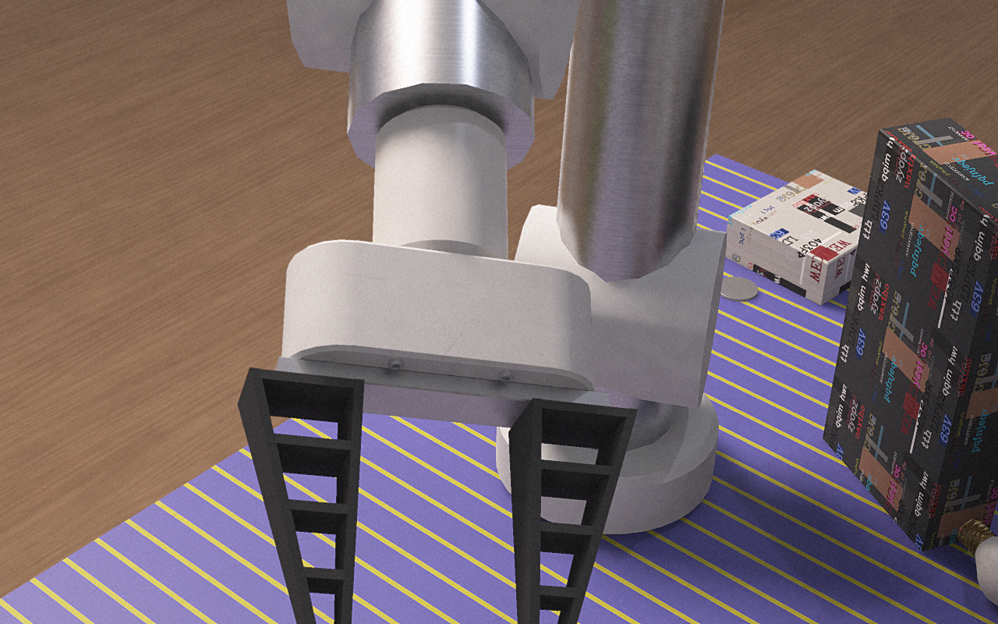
**Question:** How far off is the coin at (738,289) from the box at (923,335) in cm? Digits only.
**Answer:** 21.8

**Question:** Let me check the distance from the point at (99,115) to the point at (435,503). Measure in cm. Digits only.
**Answer:** 199.6

**Question:** What is the distance between the camera and the box at (923,335) in cm? Digits only.
**Answer:** 70.9

